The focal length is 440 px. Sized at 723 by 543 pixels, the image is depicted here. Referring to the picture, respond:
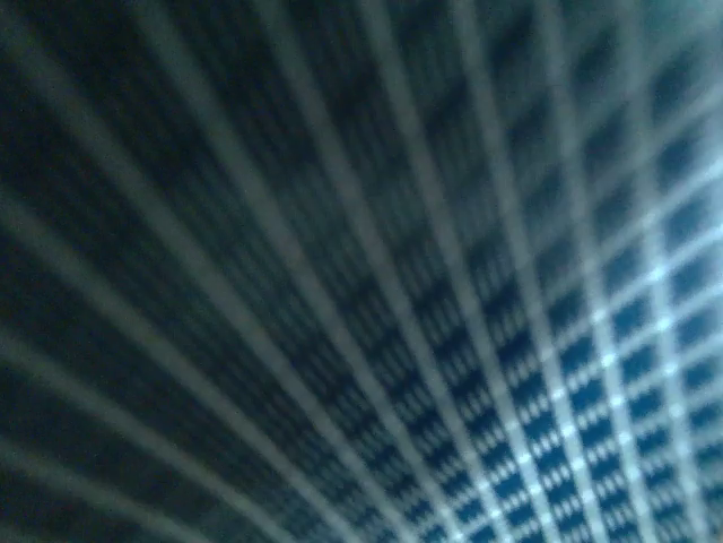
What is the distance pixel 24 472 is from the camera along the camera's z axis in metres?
0.04

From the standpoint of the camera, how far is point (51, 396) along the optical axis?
40 millimetres

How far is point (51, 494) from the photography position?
0.04 metres

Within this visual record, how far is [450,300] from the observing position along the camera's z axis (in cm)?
6.0
